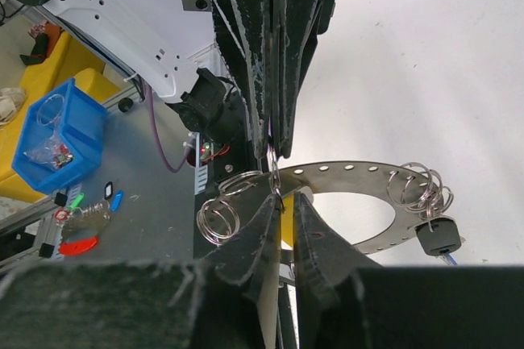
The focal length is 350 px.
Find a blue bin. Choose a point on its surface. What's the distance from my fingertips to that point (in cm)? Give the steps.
Where the fingertips would meet: at (286, 200), depth ~ 14.9 cm
Blue bin: at (81, 118), depth ~ 82.4 cm
Forward = object depth - fingertip depth = 82.4 - 14.9 = 67.5 cm
Right of the fingertips ~ -49.5 cm
Down from the fingertips ~ -11.3 cm
Total distance = sqrt(forward**2 + right**2 + down**2) = sqrt(67.5**2 + (-49.5)**2 + (-11.3)**2) = 84.5 cm
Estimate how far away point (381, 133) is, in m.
0.509
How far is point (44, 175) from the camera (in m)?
0.806
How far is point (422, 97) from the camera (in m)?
0.507
